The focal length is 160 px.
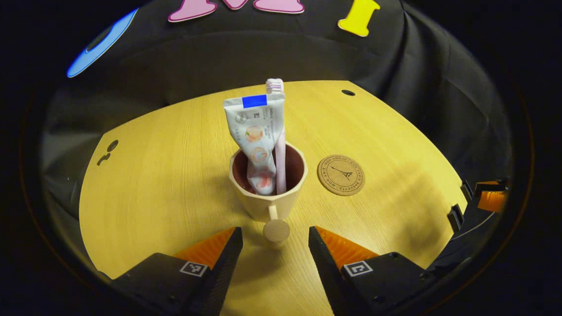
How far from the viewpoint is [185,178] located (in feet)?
0.766

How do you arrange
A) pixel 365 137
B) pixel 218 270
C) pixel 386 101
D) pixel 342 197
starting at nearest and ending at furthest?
1. pixel 218 270
2. pixel 342 197
3. pixel 365 137
4. pixel 386 101

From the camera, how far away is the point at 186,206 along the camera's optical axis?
0.201 metres

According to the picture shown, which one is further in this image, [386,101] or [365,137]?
[386,101]

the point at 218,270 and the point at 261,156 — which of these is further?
the point at 261,156

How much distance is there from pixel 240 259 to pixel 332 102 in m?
0.487

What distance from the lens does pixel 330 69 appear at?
0.500 meters

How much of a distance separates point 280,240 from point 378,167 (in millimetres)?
270

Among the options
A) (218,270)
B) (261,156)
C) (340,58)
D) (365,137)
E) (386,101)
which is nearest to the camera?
(218,270)

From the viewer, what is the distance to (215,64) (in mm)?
341

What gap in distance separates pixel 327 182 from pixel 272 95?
190 millimetres

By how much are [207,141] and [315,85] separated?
45.0 centimetres

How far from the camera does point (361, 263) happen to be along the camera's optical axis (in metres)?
0.062

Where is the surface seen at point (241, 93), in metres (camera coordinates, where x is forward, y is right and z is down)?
(0.439, -0.120, -0.228)

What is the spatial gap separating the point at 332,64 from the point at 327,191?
0.534 m

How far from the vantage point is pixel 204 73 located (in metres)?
0.354

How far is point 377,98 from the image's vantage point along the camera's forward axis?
519 millimetres

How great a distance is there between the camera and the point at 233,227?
0.435ft

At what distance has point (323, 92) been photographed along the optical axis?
484 millimetres

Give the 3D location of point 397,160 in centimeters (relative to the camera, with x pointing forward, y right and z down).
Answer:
(29.5, 27.3, 0.4)

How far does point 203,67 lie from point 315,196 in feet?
1.499

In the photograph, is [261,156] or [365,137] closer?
[261,156]

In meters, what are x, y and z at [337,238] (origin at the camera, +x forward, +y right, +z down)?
(0.110, 0.049, 0.076)
